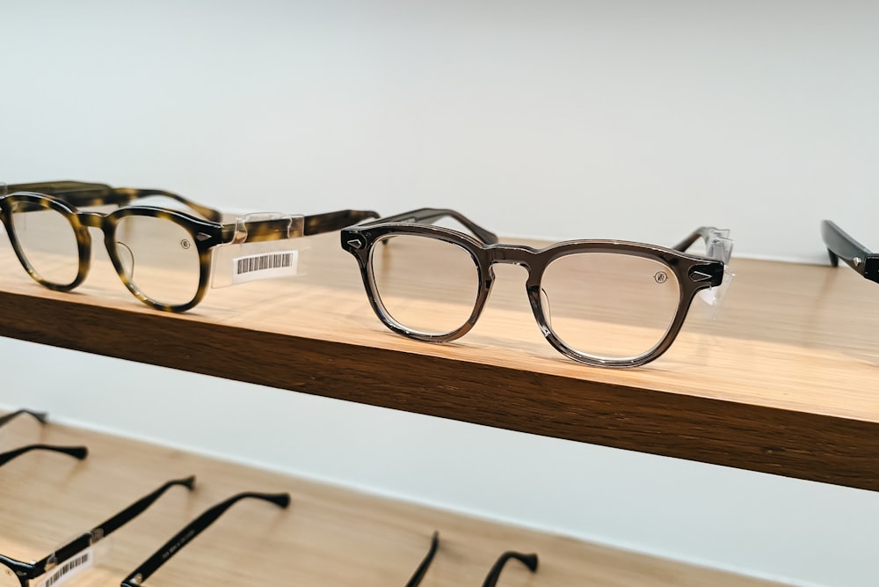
Query: Which lies at the greater depth: the eyeglass temple arm seen at (109,525) or the pair of eyeglasses seen at (557,285)?
A. the pair of eyeglasses
B. the eyeglass temple arm
Result: B
Query: I'd like the real length of the pair of eyeglasses seen at (557,285), please.
A. 13.4 centimetres
B. 36.3 centimetres
C. 8.2 centimetres
D. 22.1 centimetres
Result: A
Query: Report the longest visible dimension of the gray acetate eyeglass frame seen at (536,266).
A. 13.0 centimetres
B. 49.9 centimetres
C. 6.7 centimetres
D. 25.5 centimetres
Result: A
Query: Work out how far the gray acetate eyeglass frame seen at (536,266) is from the camera's viewpoint.
A. 32.3 centimetres
B. 99.1 centimetres
C. 68.2 centimetres
D. 46.9 centimetres
Result: A
